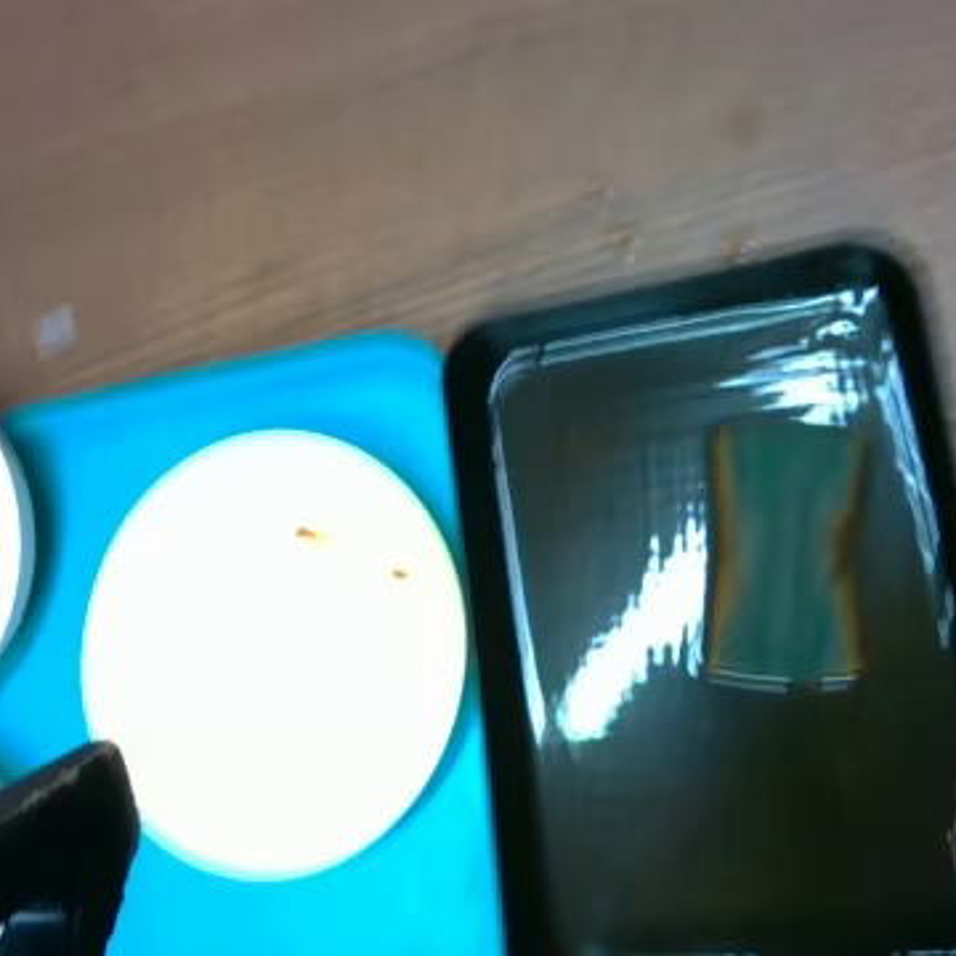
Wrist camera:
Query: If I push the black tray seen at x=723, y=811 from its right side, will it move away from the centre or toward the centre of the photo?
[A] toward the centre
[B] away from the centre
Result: A
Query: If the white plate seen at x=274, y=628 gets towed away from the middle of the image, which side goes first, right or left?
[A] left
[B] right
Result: A
